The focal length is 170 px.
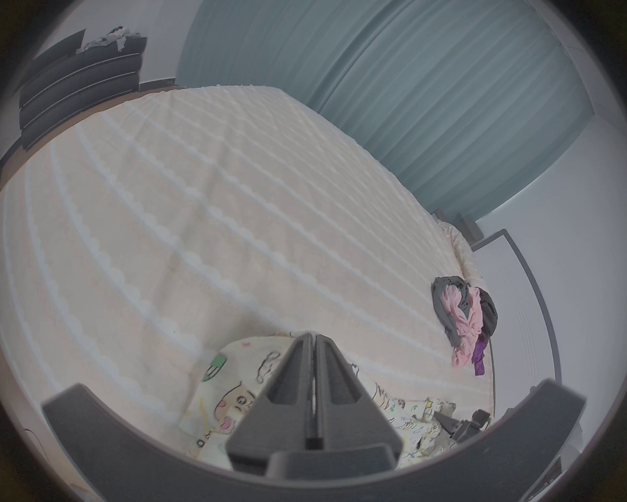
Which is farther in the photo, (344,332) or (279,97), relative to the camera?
(279,97)

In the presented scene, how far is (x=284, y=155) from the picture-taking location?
1.309 feet

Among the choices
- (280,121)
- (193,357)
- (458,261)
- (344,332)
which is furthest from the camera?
(458,261)

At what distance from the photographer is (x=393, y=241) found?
0.483m

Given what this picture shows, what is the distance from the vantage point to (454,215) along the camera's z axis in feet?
4.506

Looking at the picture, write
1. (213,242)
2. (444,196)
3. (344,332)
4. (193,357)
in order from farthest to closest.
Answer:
(444,196) > (344,332) > (213,242) > (193,357)

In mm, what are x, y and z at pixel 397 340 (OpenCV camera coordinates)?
(169, 176, 290)

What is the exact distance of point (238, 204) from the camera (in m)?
0.252

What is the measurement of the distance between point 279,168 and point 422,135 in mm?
1260

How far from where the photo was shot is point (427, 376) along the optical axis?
28.5 cm

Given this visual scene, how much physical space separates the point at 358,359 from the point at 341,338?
0.151ft

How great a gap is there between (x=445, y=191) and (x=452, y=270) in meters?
0.834

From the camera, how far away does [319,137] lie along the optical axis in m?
0.611

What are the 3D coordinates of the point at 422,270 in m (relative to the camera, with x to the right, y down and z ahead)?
(0.372, 0.064, 0.508)

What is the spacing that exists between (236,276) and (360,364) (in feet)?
0.727

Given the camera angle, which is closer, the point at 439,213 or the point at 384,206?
the point at 384,206

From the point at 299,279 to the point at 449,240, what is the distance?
4.166 ft

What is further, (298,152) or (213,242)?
(298,152)

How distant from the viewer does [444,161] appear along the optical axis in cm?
101.7

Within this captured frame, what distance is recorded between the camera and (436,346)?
0.356 m

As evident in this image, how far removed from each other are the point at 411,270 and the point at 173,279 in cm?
54.6

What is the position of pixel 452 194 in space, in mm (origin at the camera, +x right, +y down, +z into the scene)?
(1280, -516, 1221)

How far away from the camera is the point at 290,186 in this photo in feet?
1.132
